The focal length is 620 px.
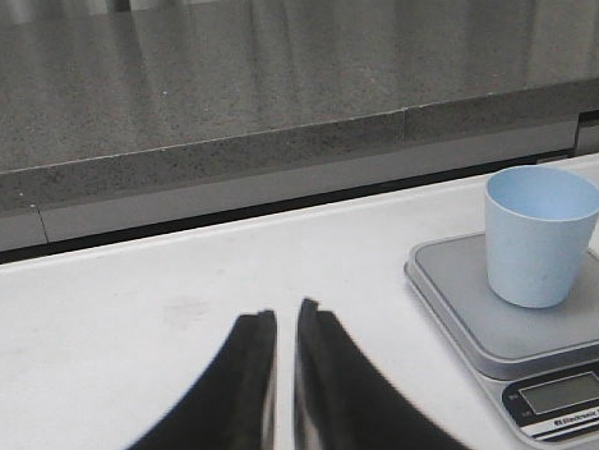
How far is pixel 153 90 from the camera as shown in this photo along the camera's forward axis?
2.420ft

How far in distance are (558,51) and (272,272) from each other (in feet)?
1.519

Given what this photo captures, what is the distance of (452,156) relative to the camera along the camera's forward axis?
2.287 feet

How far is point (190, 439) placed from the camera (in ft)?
0.235

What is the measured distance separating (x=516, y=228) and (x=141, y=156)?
348 millimetres

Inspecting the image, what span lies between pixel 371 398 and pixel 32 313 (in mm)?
522

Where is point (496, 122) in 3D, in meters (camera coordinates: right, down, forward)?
(0.211, -0.110, 0.678)

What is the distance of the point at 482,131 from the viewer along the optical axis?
0.680 m

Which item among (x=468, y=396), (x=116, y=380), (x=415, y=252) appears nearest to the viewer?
(x=468, y=396)

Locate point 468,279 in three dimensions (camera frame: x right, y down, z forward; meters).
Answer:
(0.131, 0.042, 0.495)

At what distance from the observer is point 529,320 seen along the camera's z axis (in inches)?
17.80

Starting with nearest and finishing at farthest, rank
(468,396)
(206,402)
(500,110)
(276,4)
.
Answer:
1. (206,402)
2. (468,396)
3. (500,110)
4. (276,4)

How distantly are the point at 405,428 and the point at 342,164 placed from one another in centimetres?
59.4

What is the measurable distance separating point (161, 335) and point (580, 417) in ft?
1.012

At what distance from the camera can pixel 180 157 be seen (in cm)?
60.3

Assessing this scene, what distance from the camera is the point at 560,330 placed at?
44.2 cm

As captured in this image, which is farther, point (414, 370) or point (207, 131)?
point (207, 131)

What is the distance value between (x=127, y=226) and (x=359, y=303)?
0.254 metres

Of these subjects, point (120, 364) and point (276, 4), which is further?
point (276, 4)

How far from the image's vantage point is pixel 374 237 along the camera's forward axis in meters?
0.615

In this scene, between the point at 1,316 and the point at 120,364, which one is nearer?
the point at 120,364

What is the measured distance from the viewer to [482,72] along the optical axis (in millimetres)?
720

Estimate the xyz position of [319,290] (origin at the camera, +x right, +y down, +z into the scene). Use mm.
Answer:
(18, 57, 548)
